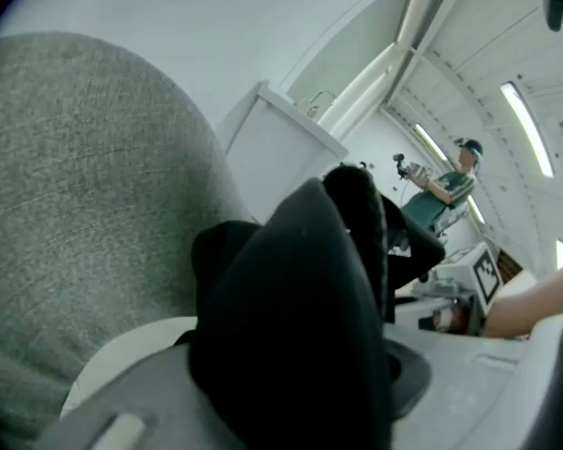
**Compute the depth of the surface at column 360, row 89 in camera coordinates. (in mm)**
2308 millimetres

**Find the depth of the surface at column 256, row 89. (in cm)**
69.7 centimetres

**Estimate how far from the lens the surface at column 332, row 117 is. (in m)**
2.591 metres

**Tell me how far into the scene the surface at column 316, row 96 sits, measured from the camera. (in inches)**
43.0 inches

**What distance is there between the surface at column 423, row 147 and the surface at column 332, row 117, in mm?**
3676 millimetres

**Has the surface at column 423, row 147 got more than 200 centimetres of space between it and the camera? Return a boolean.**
true

